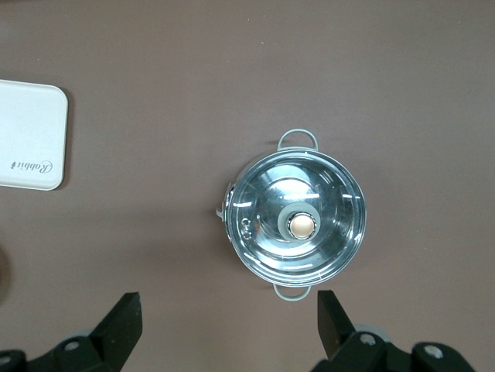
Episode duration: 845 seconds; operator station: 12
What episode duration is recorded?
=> 845 seconds
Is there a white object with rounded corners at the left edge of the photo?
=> Yes, there is.
Grasp planning: width of the pot located at (298, 222)? Measure in cm. Tell me briefly.
=> I'd estimate 24.0 centimeters.
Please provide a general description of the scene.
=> A small pot with a transparent lid and two loop handles rests on a plain brown surface, viewed from above. A white object with rounded corners and printed lettering is partly visible at the left edge. Two black gripper fingers extend into view from the bottom.
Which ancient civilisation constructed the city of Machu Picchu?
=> The Inca civilisation
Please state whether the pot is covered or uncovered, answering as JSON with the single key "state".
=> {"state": "covered"}
